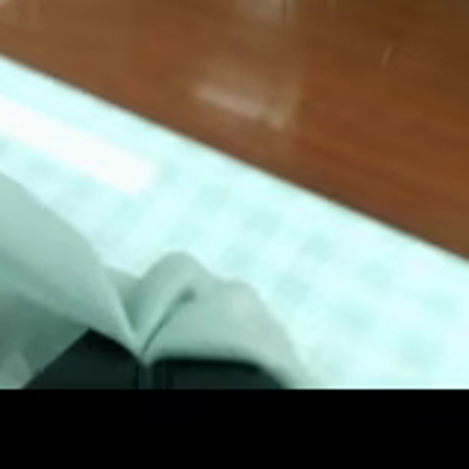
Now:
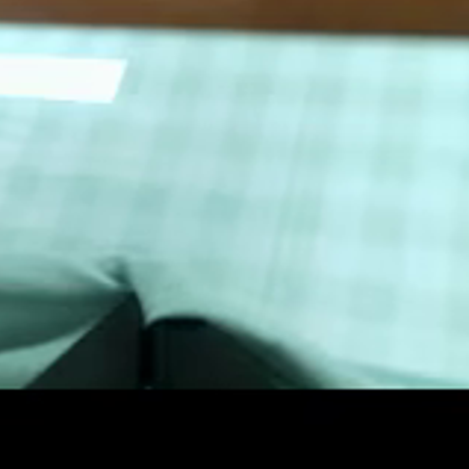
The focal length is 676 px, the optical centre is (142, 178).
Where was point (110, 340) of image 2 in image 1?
on the gripper
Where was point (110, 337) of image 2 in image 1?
on the gripper
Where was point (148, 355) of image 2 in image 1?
on the gripper
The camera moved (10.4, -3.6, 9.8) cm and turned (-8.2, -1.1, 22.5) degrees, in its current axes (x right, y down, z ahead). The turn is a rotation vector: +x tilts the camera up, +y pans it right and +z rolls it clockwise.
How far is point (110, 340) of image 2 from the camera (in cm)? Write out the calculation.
In image 1: it moves with the camera, so can't triangulate
Depth by eye ~ 15.6 cm
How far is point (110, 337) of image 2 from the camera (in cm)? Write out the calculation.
In image 1: it moves with the camera, so can't triangulate
Depth by eye ~ 15.8 cm
